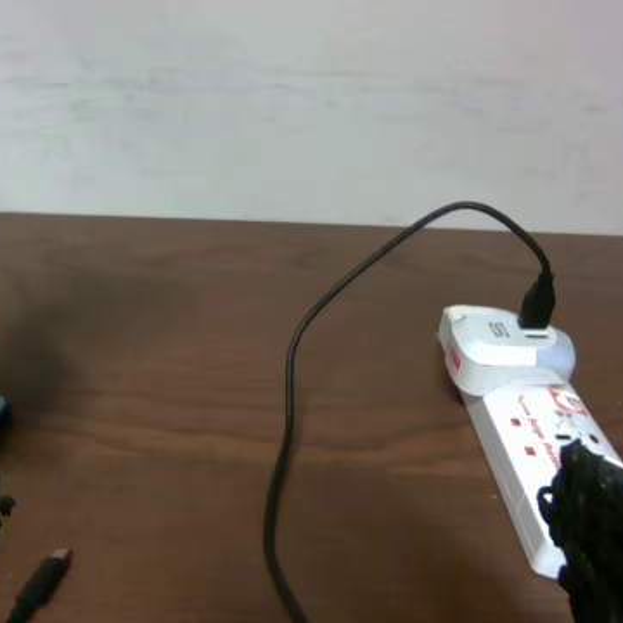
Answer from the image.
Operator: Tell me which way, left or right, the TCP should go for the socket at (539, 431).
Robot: right
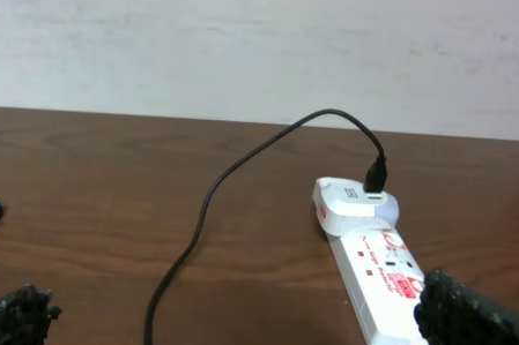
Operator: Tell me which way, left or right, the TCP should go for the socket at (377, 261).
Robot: right
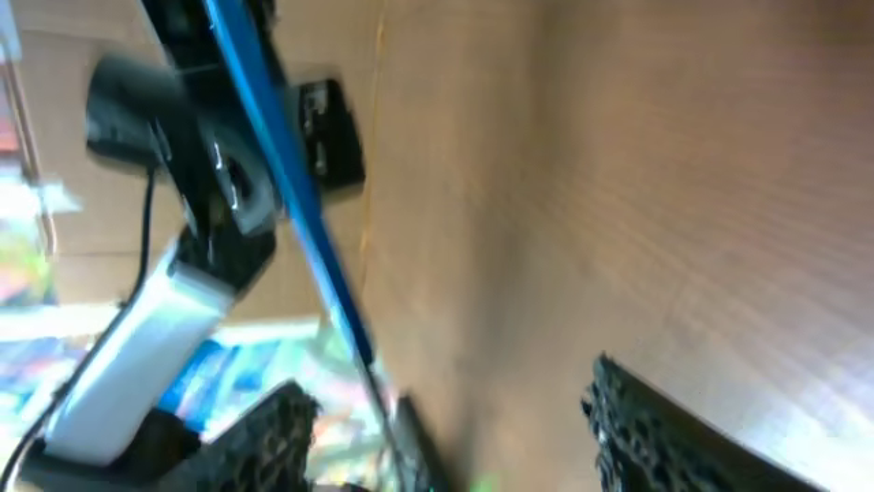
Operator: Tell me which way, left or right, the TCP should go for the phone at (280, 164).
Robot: left
